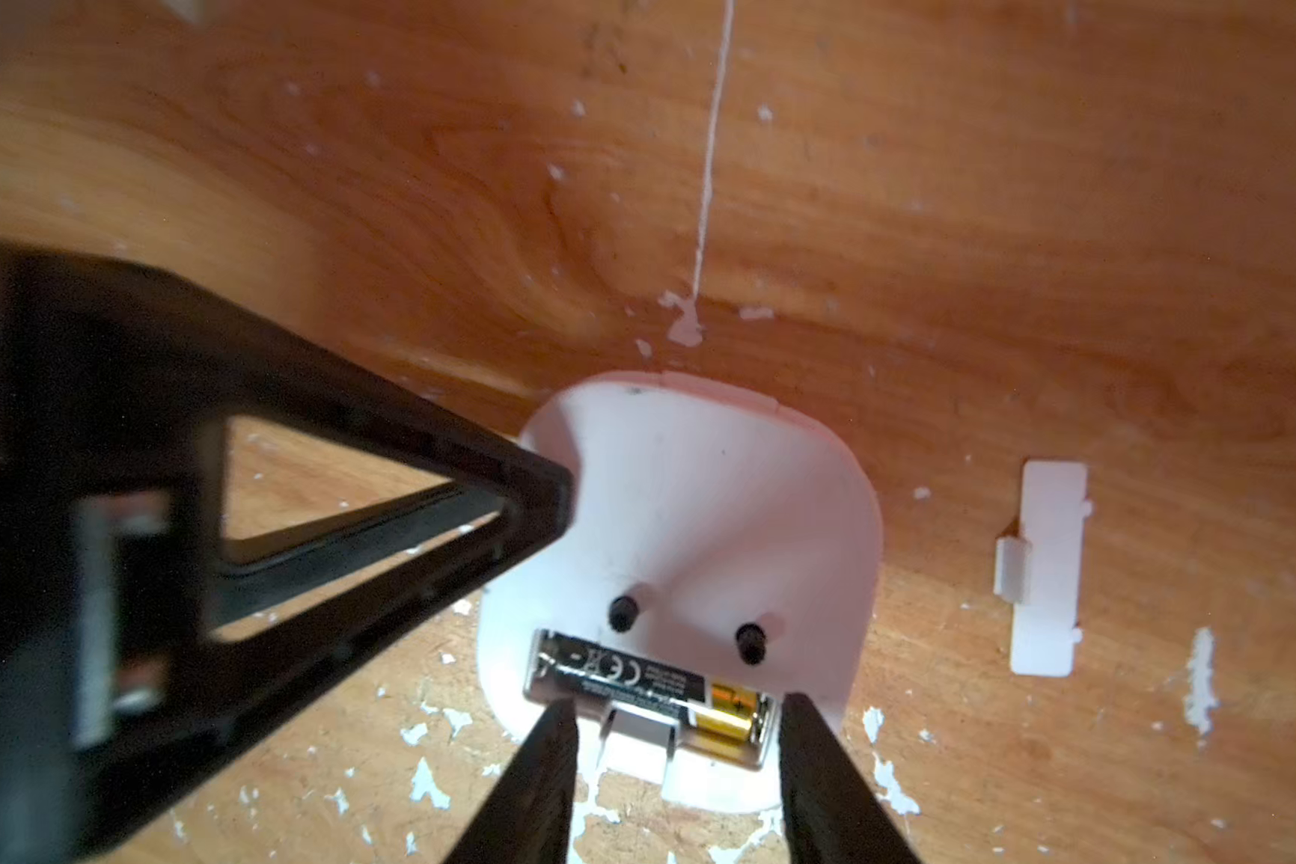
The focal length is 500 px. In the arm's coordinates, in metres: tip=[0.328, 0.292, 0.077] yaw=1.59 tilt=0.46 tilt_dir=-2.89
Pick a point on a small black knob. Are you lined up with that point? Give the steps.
Small black knob: at (748, 637)
Where the gripper would land: (694, 672)
Error right in the picture ≈ 0.012 m
Error up in the picture ≈ 0.009 m
Picture right, in the arm's axes = (cos(yaw), sin(yaw)) = (cos(1.59), sin(1.59)) = (-0.019, 1.000)
Picture up, in the arm's axes = (-sin(yaw), cos(yaw)) = (-1.000, -0.019)
Move = error right × picture right + error up × picture up = 0.012 × (-0.019, 1.000) + 0.009 × (-1.000, -0.019) = (-0.009, 0.012) m
Goal = tip + move = (0.328, 0.292) + (-0.009, 0.012) = (0.319, 0.304) m
Length of the move = √((-0.009)² + 0.012²) = 0.015 m
Lined up (within 0.02 m)? 0.015 < 0.02, so yes
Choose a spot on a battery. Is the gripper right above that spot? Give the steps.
Battery: at (718, 715)
Where the gripper would land: (694, 672)
Error right in the picture ≈ 0.006 m
Error up in the picture ≈ -0.009 m
Picture right, in the arm's axes = (cos(yaw), sin(yaw)) = (cos(1.59), sin(1.59)) = (-0.019, 1.000)
Picture up, in the arm's axes = (-sin(yaw), cos(yaw)) = (-1.000, -0.019)
Move = error right × picture right + error up × picture up = 0.006 × (-0.019, 1.000) + (-0.009) × (-1.000, -0.019) = (0.009, 0.006) m
Goal = tip + move = (0.328, 0.292) + (0.009, 0.006) = (0.337, 0.298) m
Length of the move = √(0.009² + 0.006²) = 0.011 m
Lined up (within 0.02 m)? 0.011 < 0.02, so yes
